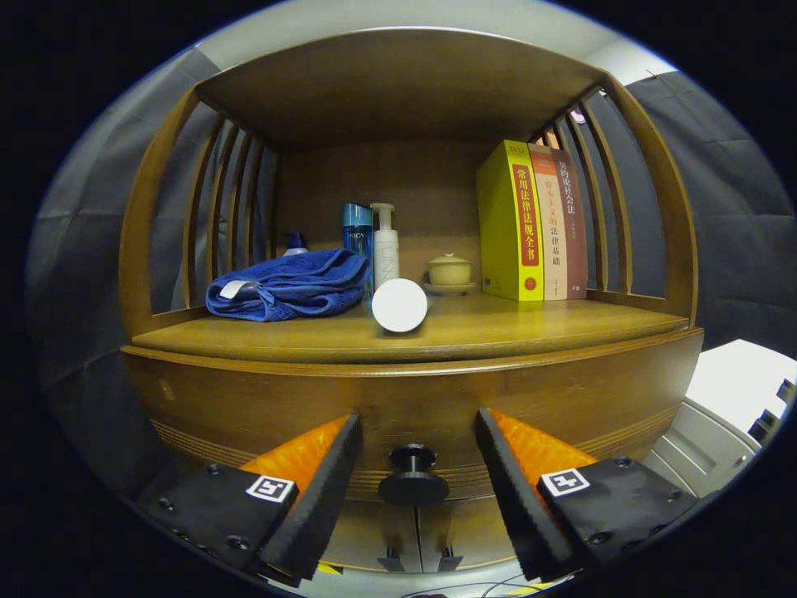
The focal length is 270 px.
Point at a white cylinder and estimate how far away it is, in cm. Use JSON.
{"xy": [399, 300], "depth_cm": 18.9}
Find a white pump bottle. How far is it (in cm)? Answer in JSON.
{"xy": [385, 237], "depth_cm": 47.2}
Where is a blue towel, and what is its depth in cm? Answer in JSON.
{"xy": [330, 272], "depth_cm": 31.1}
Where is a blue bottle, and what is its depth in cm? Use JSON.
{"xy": [355, 213], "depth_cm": 44.9}
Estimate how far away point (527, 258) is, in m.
0.345
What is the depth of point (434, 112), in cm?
34.1
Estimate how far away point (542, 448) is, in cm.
9.4
